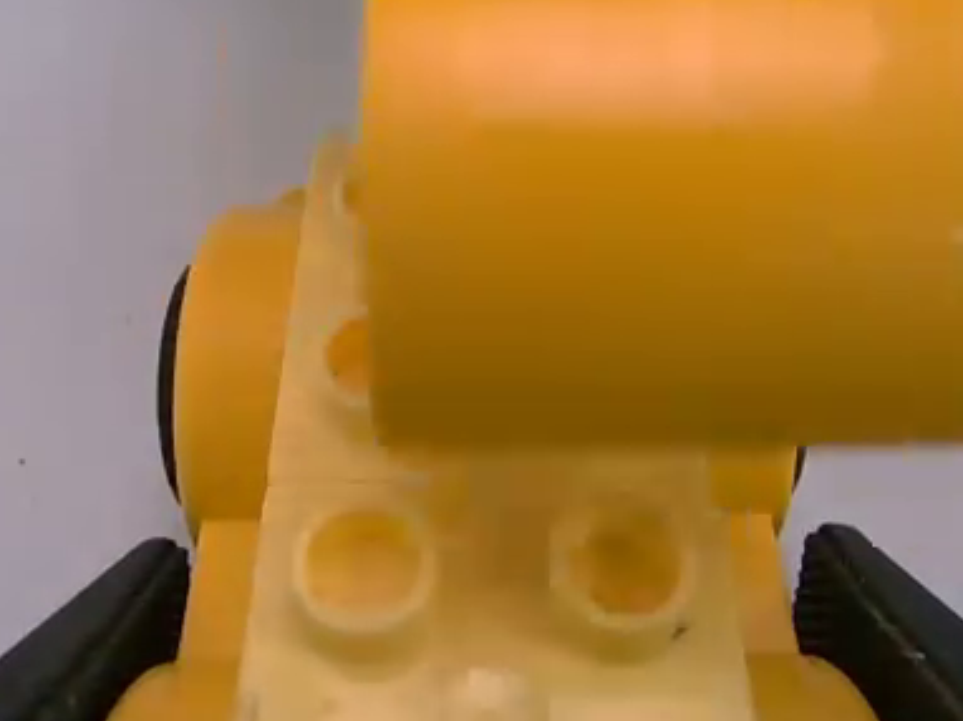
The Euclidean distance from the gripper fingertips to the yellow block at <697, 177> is 0.06m.
